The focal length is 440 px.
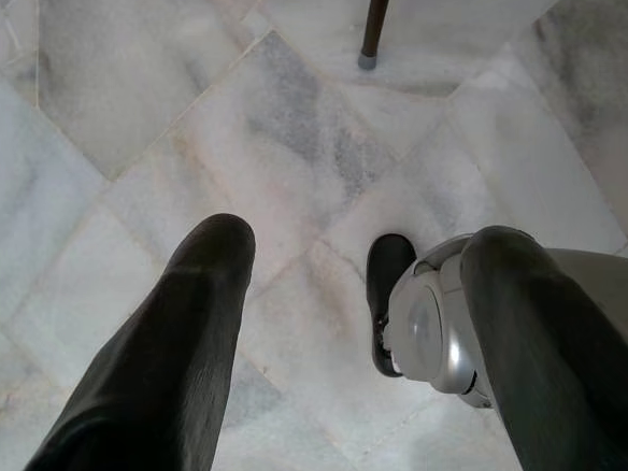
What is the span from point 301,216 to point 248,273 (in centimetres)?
52.6

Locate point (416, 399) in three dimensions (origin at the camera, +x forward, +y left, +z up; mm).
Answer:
(619, -145, -233)

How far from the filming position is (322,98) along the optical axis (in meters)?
0.62

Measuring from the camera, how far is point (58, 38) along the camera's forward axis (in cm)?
66.2

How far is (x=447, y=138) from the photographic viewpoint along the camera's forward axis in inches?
23.85

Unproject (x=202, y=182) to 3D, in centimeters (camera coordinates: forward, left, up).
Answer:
(64.3, 16.6, 7.9)

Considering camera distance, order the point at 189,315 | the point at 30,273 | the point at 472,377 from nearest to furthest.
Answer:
the point at 189,315
the point at 472,377
the point at 30,273

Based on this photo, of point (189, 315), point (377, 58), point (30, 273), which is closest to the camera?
point (189, 315)

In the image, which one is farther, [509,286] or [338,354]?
[338,354]

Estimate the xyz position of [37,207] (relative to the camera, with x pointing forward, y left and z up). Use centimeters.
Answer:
(67.7, 42.8, 4.4)

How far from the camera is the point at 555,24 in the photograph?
0.59 metres

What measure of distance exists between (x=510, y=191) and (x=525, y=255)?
0.57 metres

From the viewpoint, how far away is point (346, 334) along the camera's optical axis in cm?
62.8

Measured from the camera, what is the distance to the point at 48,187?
67.3cm

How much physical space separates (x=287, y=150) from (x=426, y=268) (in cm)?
38.8

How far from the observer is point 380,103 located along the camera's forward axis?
61.2 cm

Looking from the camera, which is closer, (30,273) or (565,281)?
(565,281)

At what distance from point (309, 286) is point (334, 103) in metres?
0.27

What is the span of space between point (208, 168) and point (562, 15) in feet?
1.79

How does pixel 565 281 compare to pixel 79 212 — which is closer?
pixel 565 281

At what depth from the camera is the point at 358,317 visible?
0.62 meters

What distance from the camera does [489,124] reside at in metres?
0.60

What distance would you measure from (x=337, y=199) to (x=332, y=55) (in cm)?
20.5
